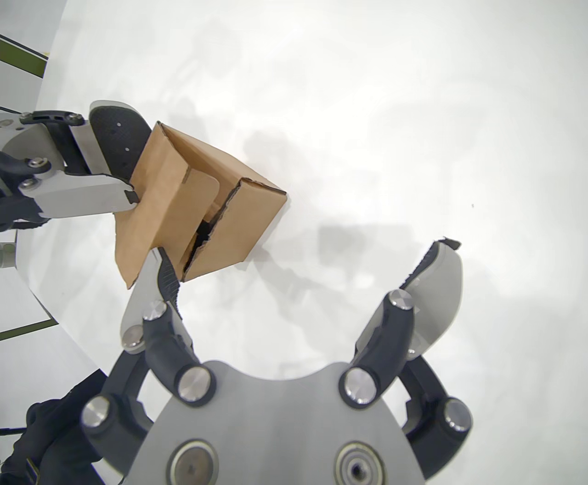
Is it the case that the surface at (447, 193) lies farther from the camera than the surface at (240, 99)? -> no
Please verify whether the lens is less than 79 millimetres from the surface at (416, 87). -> no
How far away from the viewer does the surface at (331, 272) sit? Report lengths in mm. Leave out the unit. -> 191
